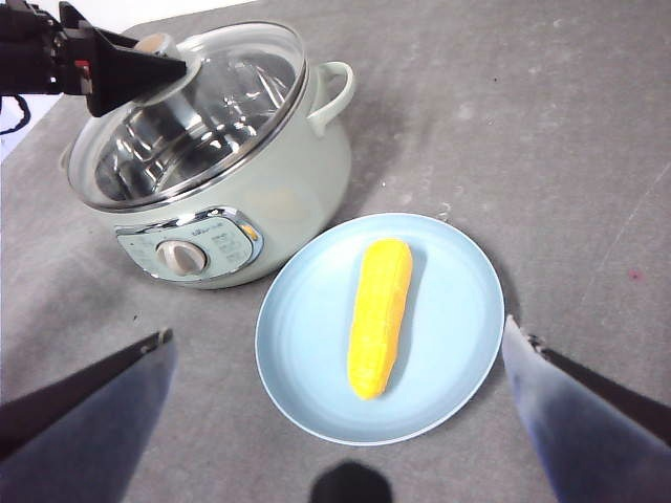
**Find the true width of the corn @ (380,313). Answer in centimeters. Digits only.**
3.8

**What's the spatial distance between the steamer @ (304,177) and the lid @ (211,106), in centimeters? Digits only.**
19.0

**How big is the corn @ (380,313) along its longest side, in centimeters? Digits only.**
12.8

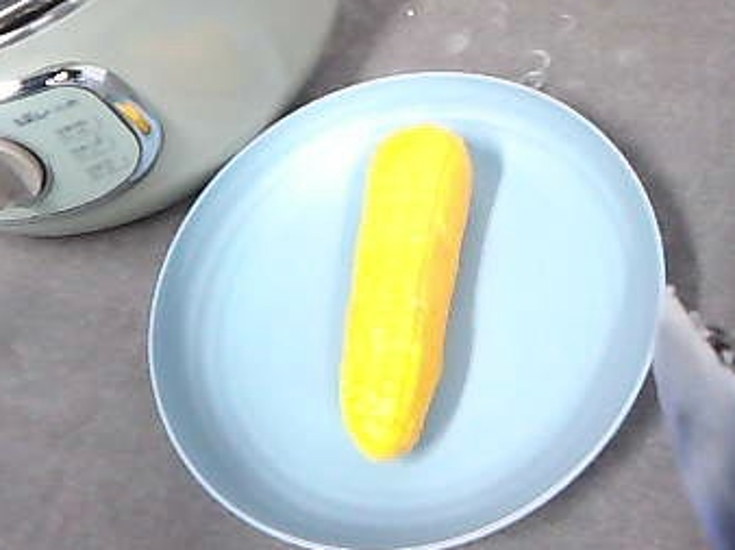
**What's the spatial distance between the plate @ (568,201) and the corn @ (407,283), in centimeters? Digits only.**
8.0

